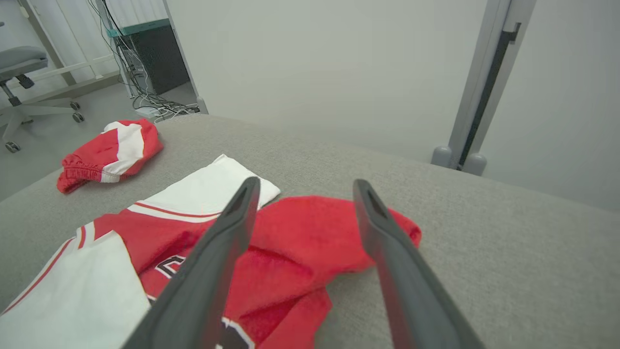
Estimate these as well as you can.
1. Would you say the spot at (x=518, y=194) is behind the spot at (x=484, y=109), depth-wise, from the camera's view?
no
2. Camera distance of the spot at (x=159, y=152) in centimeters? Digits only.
38.9
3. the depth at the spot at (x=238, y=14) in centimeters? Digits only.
67.7
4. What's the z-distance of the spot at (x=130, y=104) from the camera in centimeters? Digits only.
181.0
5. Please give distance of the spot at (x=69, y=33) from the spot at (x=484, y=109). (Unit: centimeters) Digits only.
321.6
